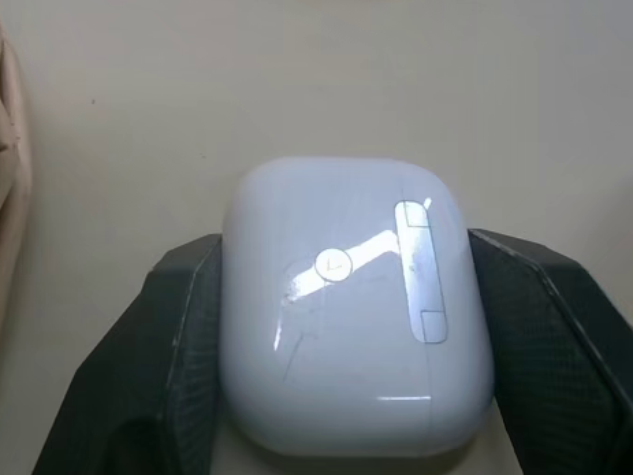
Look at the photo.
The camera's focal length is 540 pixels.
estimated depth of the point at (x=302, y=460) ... 90 millimetres
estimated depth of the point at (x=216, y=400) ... 86 millimetres
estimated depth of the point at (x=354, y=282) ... 88 millimetres
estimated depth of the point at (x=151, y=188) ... 118 millimetres
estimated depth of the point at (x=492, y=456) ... 96 millimetres
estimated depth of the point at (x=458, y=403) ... 81 millimetres
